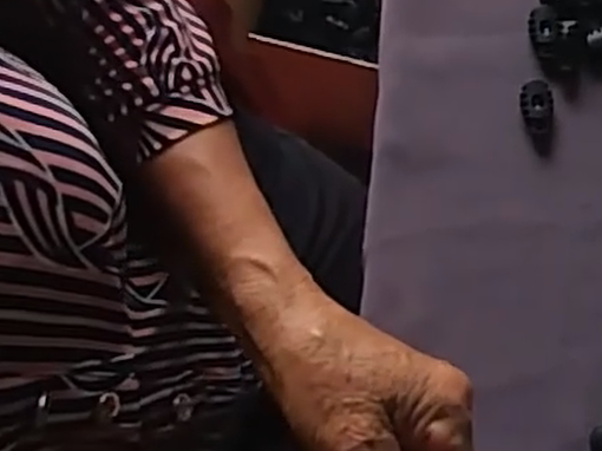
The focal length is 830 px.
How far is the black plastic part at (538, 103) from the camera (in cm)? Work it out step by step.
Edge pixels: (535, 79), (537, 133)
Physical size: about 2.8 cm
Size in pixels = sqrt((537 - 535)^2 + (133 - 79)^2) = 54 px
Distance from the camera = focal length * physical size / size in pixels = 830 * 2.8 / 54 = 43.0 cm
